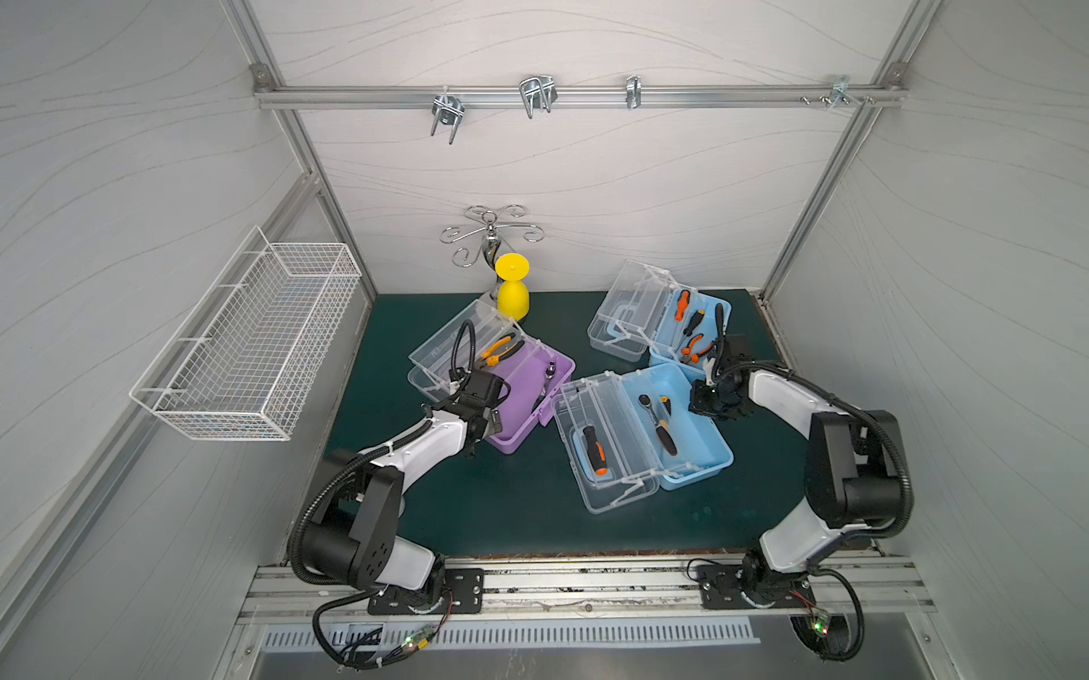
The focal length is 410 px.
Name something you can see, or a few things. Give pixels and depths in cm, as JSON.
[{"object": "small blue toolbox clear lid", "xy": [629, 322], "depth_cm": 103.8}, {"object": "black handled screwdriver", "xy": [696, 319], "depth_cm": 116.0}, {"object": "orange handled screwdriver", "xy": [685, 298], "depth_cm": 110.6}, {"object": "silver hook stand", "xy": [486, 239], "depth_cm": 96.5}, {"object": "white wire basket", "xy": [262, 331], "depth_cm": 73.2}]
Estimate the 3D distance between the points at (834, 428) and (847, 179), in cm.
74.2
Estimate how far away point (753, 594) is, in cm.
72.3
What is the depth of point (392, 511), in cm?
45.1
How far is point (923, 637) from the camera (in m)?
0.715
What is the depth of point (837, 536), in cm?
53.8
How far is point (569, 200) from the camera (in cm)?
104.2
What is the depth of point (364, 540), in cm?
42.9
